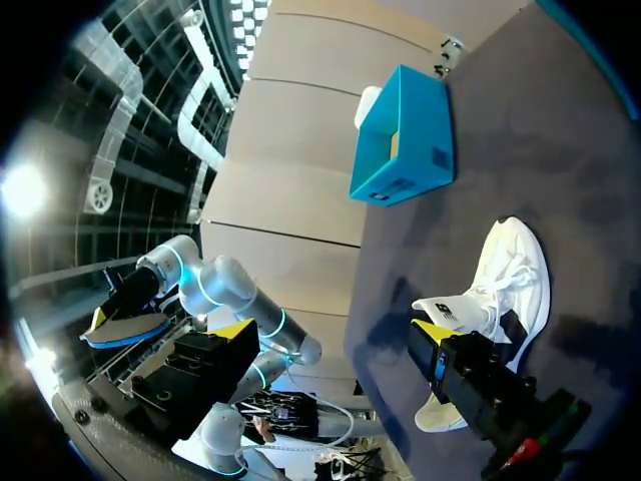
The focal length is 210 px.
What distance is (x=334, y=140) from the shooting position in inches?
67.07

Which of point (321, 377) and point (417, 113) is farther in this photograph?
point (321, 377)

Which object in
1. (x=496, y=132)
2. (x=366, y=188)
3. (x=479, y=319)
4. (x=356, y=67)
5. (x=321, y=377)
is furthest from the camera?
(x=321, y=377)

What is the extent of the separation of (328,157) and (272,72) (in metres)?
1.025

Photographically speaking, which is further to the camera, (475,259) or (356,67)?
(356,67)

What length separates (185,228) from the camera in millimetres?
6260

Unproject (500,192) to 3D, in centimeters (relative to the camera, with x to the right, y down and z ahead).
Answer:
(26.5, -8.6, 25.3)

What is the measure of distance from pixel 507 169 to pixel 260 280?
1807mm

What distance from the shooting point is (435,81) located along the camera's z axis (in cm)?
37.5

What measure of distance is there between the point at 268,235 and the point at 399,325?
1.322 metres

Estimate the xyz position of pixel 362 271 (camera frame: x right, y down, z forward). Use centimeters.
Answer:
(11.7, 10.4, 88.8)

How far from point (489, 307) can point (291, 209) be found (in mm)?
1599

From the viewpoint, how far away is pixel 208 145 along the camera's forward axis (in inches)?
227.87

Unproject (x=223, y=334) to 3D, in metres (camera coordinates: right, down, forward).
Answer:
(-0.052, 0.041, 0.083)

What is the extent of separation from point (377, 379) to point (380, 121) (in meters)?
0.840

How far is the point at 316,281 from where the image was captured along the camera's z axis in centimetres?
179.0

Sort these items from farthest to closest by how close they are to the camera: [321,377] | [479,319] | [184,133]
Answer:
[184,133]
[321,377]
[479,319]

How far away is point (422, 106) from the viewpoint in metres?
0.361

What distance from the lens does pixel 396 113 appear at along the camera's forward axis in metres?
0.560

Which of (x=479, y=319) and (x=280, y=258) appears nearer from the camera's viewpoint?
(x=479, y=319)

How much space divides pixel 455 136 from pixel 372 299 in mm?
573

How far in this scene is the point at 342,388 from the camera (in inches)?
72.46

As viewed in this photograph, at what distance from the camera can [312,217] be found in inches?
65.72
